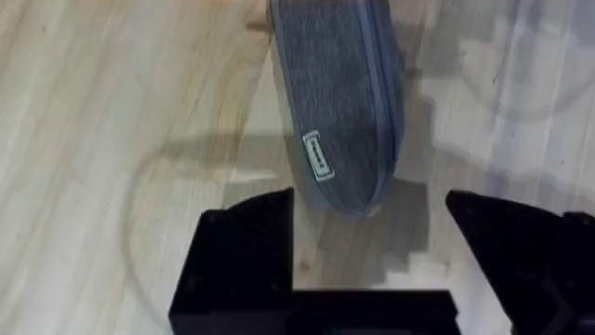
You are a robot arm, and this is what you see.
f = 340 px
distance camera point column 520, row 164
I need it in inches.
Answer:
12.8
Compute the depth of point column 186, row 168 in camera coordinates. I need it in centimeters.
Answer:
29.9
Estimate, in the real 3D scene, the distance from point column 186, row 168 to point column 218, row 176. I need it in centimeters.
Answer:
2.9
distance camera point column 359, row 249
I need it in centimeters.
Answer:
30.5
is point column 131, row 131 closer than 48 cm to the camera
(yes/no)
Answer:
Yes
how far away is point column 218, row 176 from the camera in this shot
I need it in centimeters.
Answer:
30.1
